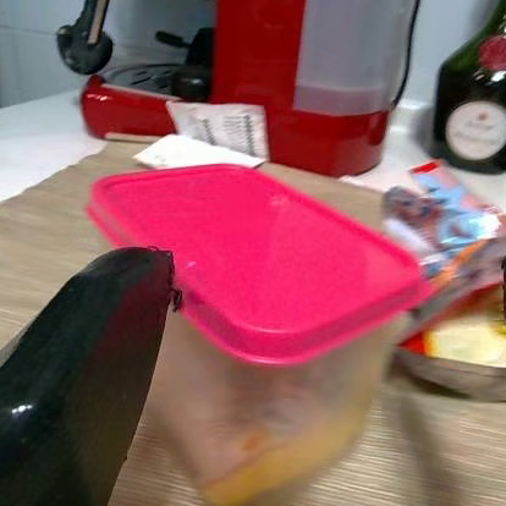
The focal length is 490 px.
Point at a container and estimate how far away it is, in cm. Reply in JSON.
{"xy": [268, 258], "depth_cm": 13.2}
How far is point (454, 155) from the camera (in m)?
0.462
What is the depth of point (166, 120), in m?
0.379
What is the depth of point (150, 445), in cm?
13.8
